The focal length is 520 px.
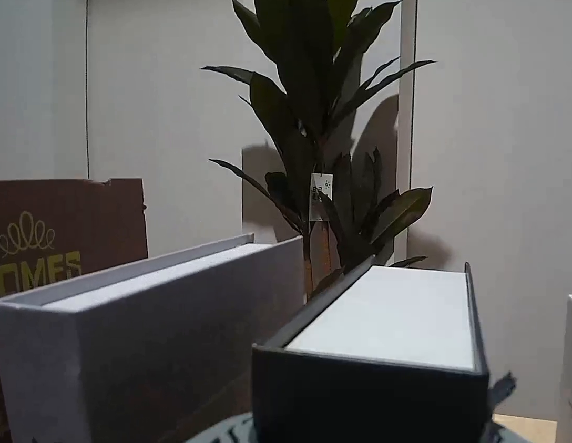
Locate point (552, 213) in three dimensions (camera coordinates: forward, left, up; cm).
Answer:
(144.8, -79.3, 3.6)

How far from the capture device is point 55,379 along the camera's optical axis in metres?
0.126

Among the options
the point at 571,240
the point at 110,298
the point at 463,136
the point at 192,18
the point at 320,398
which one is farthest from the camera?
the point at 192,18

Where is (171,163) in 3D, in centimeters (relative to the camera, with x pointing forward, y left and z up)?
(196.5, 42.8, 21.5)

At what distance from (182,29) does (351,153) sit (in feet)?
2.793

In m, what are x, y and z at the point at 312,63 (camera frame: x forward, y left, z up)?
(1.239, -0.058, 0.376)

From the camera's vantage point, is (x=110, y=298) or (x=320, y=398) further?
(x=110, y=298)

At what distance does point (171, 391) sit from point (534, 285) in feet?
5.079

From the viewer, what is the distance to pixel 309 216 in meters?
1.376

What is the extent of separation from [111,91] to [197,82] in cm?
39.4

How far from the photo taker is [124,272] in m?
0.177

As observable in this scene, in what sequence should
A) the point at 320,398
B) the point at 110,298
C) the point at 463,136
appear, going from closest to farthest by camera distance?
the point at 320,398
the point at 110,298
the point at 463,136

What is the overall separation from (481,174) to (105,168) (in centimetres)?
142.4

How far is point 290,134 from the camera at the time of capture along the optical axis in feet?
4.374

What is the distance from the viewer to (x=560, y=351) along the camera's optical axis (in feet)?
4.750

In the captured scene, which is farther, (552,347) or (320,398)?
(552,347)

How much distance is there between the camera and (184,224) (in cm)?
195.9

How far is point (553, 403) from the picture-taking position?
145.8 centimetres

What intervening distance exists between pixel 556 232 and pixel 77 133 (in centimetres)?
177.1

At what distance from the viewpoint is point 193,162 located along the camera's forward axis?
1922 mm

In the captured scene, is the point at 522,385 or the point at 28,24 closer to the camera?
the point at 522,385

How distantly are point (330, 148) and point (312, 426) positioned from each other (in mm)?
1447

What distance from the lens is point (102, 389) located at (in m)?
0.129
